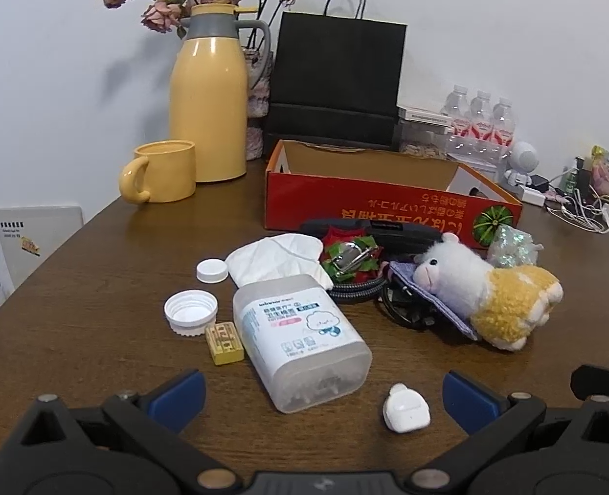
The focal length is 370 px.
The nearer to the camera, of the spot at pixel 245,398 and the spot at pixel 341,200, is the spot at pixel 245,398.
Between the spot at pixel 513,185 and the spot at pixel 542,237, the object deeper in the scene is the spot at pixel 513,185.
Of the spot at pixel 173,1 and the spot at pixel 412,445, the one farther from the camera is the spot at pixel 173,1.
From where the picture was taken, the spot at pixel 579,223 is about 665 mm away.
